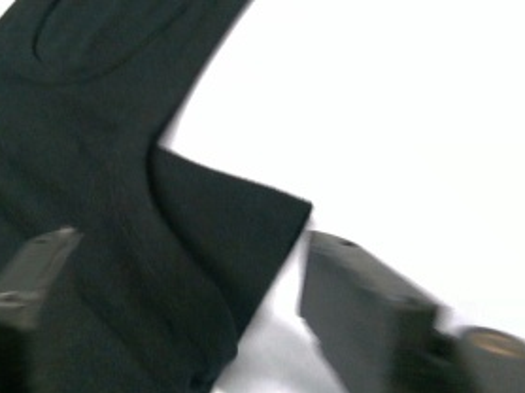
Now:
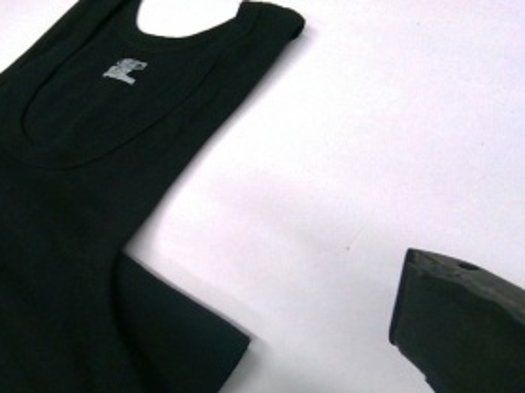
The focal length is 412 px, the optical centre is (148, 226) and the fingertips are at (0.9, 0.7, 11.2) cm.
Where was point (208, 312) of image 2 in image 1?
[257, 187]
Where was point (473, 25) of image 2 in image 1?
out of view
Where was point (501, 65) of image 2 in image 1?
out of view
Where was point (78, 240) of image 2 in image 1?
[106, 139]
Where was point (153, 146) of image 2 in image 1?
[175, 38]
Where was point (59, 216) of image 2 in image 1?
[83, 122]
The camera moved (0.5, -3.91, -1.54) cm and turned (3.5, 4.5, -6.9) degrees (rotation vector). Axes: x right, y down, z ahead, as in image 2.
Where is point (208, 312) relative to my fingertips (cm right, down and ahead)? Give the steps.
In image 1: (257, 187)
Lens distortion: small
Without the rotation = (257, 187) rotated by (-3.5, -4.5, 6.9) degrees = (225, 224)
Parallax in y = 224 - 312 = -88 px
Pixels from centre = 224 - 226 = -2 px
Depth = (focal length * move down - pixels from centre * move ahead) / parallax = (412 * (-3.91) - (-2) * (-1.54)) / (-88) = (-1610.92 - 3.08) / (-88) = -1614 / (-88) = 18.3 cm
Right of the camera = (x - centre x) * depth / focal length = (208 - 148) * 18.3 / 412 = 2.7 cm
Down from the camera = (y - centre y) * depth / focal length = (312 - 226) * 18.3 / 412 = 3.8 cm
Offset = (right, down, depth) - fingertips = (2.7, 3.8, 18.3) - (0.9, 0.7, 11.2) = (1.8, 3.1, 7.1) cm
Would closing now pinch that exact spot? no
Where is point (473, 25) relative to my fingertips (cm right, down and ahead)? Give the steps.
In image 1: out of view, so can't triangulate
Depth by eye: about 22.6 cm
Right of the camera: about 18.0 cm
Down from the camera: about -11.2 cm
Offset = (right, down, depth) - fingertips = (18.0, -11.2, 22.6) - (0.9, 0.7, 11.2) = (17.1, -11.9, 11.4) cm
Would closing now pinch that exact spot? no
